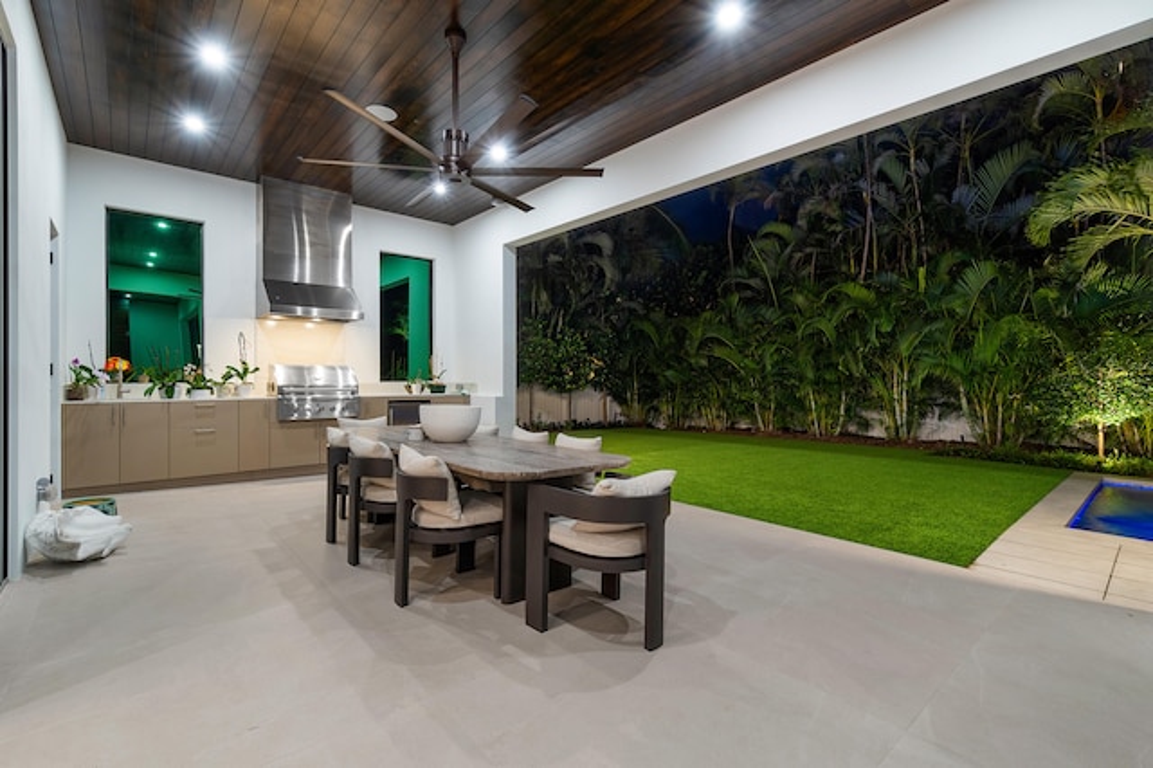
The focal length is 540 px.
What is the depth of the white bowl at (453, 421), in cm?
331.4
